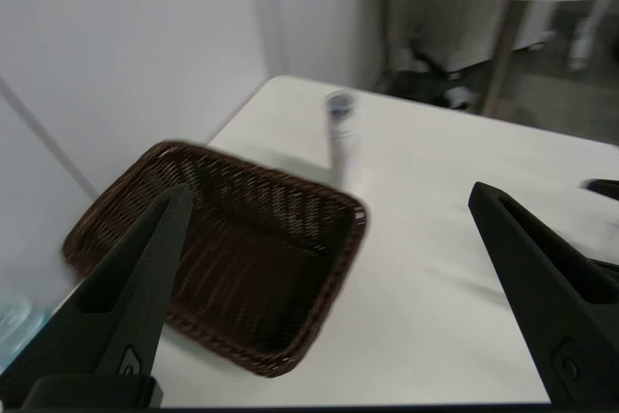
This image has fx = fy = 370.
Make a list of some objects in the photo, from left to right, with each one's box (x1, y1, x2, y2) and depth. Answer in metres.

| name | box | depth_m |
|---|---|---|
| brown wicker basket | [63, 142, 366, 377] | 0.478 |
| white cylindrical bottle | [326, 90, 361, 192] | 0.454 |

